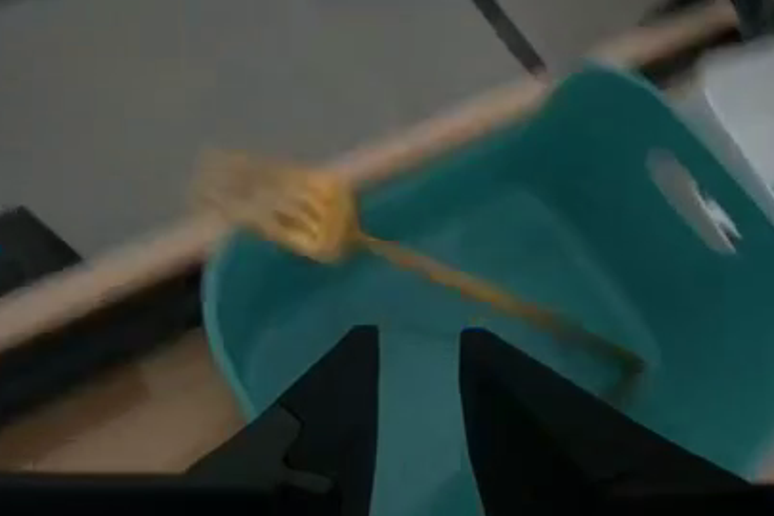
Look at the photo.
### What left-right shift would put the TCP in line with the gold fork at 388,249 (cm)? Number only. Positive means left.
0.5

### Measured only along the gripper's pointing direction, how far away from the fingertips is the gold fork at 388,249 (cm)? Number only.
12.3

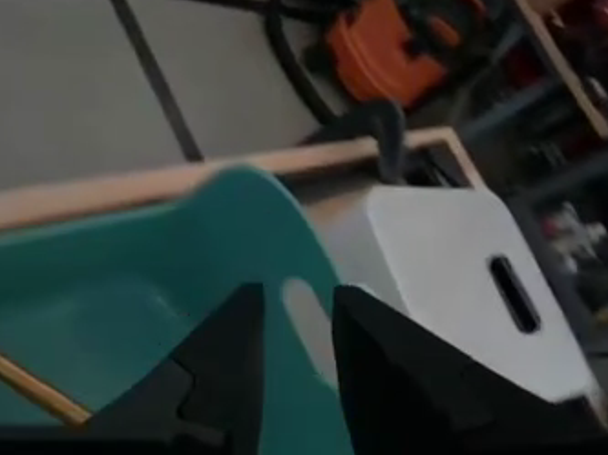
### What left-right shift would put the TCP in line with the teal bin at 141,289 (cm)? Number only. Count left as positive.
5.8

### Measured only along the gripper's pointing direction, how far away from the fingertips is the teal bin at 141,289 (cm)? Number only.
12.9

